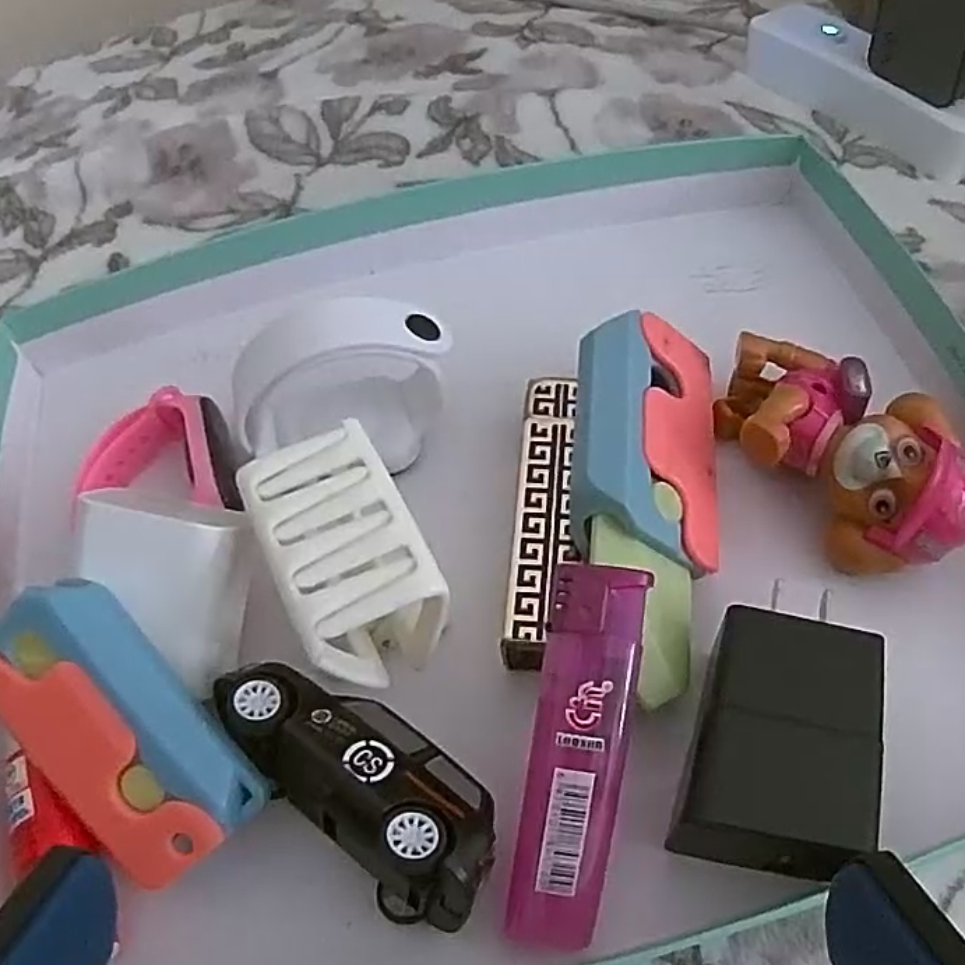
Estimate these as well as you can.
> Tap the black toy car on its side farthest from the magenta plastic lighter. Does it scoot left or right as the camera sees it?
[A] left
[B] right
B
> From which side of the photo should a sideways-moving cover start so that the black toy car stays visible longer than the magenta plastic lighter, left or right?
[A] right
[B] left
A
